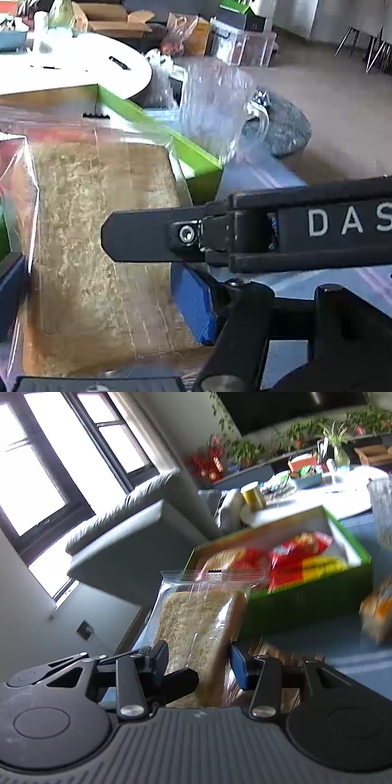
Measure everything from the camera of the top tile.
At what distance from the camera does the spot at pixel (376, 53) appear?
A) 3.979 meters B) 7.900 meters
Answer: A)
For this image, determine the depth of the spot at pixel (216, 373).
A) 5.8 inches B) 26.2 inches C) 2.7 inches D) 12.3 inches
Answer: C)
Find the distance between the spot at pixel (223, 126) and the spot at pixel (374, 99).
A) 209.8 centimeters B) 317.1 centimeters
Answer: B)
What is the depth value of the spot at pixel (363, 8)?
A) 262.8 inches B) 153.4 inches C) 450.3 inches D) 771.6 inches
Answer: B)
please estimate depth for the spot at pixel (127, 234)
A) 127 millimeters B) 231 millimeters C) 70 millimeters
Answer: A)
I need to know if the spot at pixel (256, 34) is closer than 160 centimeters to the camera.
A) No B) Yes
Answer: A)
